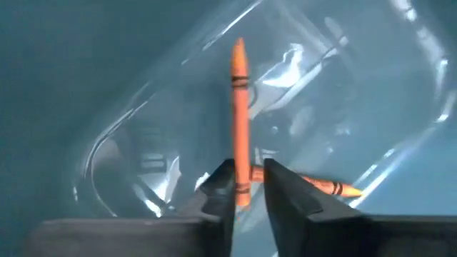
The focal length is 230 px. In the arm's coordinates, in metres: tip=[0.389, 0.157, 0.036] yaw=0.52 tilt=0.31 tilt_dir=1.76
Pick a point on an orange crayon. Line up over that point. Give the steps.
Orange crayon: pixel (240, 118)
Going straight down, the gripper lands at: (251, 170)
Gap right in the image ≈ -0.005 m
Gap up in the image ≈ 0.025 m
Image right, in the arm's axes = (cos(yaw), sin(yaw)) = (cos(0.52), sin(0.52)) = (0.868, 0.497)
Image up, in the arm's axes = (-sin(yaw), cos(yaw)) = (-0.497, 0.868)
Move = gap right × image right + gap up × image up = -0.005 × (0.868, 0.497) + 0.025 × (-0.497, 0.868) = (-0.017, 0.019) m
Goal = tip + move = (0.389, 0.157) + (-0.017, 0.019) = (0.372, 0.176) m
Length of the move = √((-0.017)² + 0.019²) = 0.025 m
Lined up already (within 0.02 m)? 0.025 ≥ 0.02, so no
